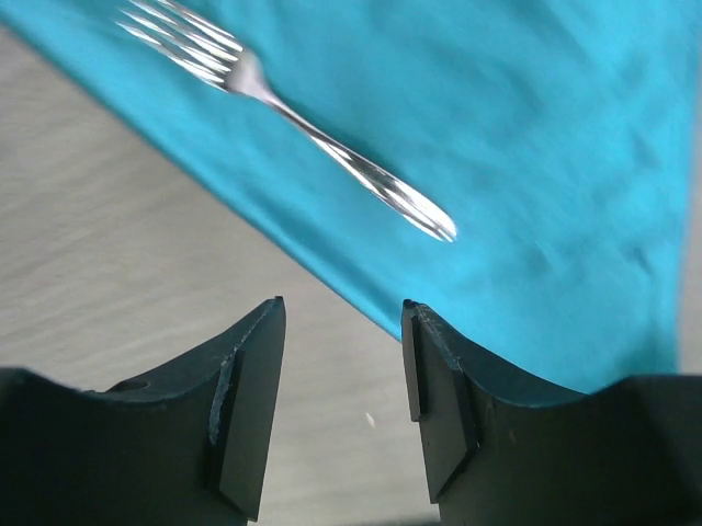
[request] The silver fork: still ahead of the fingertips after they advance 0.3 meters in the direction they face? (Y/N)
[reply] N
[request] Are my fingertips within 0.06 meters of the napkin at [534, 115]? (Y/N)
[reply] N
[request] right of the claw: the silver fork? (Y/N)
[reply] N
